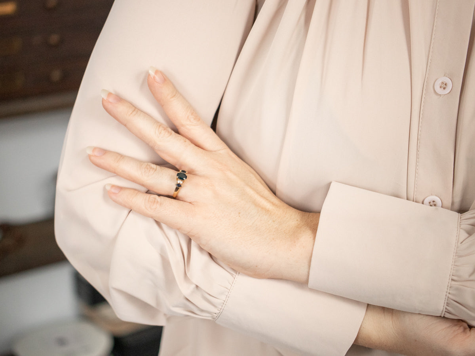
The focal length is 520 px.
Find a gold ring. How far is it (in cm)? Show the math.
Location: (179, 182)
Endpoints: (173, 198), (183, 170)
Size in pixels = √((183 - 173)² + (198 - 170)²) = 30 px
Actual size ≈ 2.0 cm
Depth = focal length × actual size / size in pixels = 520 × 2.0 / 30 = 34.7 cm
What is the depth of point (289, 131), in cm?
34.8
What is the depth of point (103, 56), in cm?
34.6
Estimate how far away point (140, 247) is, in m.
0.356
